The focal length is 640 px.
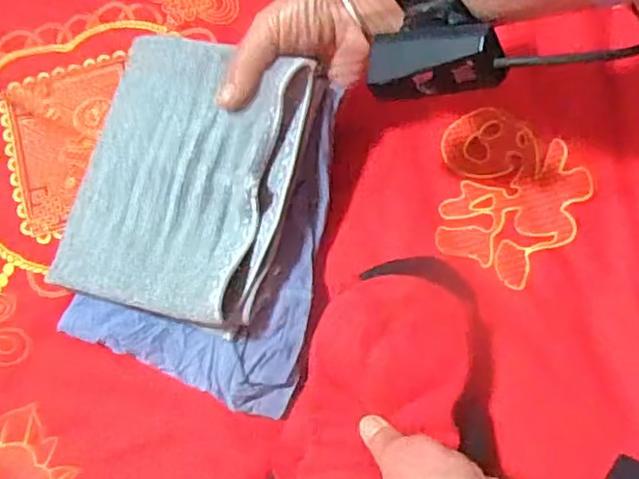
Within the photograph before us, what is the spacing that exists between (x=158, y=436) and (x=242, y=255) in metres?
0.121

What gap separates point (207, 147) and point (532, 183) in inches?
8.67

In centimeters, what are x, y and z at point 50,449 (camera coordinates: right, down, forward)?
(-16.0, 12.5, 37.9)

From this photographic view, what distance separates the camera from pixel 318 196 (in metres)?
0.411

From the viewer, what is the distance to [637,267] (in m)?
0.418

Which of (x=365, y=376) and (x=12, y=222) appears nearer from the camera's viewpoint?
(x=365, y=376)

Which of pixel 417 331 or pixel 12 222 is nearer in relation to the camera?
pixel 417 331

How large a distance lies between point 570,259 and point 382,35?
19.2 centimetres

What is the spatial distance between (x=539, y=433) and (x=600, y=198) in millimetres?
162

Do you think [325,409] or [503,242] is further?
[503,242]

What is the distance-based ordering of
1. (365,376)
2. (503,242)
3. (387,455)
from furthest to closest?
(503,242), (365,376), (387,455)

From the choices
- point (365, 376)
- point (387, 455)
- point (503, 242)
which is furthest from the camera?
point (503, 242)

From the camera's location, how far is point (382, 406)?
1.235 feet

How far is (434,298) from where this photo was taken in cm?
36.0

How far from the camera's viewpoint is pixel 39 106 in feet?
1.494

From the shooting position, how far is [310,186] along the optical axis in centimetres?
40.8

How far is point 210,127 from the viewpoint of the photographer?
1.262 ft

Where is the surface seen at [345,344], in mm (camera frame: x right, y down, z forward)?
(15, 61, 369)

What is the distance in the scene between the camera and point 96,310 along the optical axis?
39.6 cm

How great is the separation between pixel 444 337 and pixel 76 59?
13.20 inches

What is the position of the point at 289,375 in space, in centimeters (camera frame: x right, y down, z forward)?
(-1.8, 8.2, 38.5)

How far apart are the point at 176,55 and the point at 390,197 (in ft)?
0.546

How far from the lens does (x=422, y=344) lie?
1.174 feet
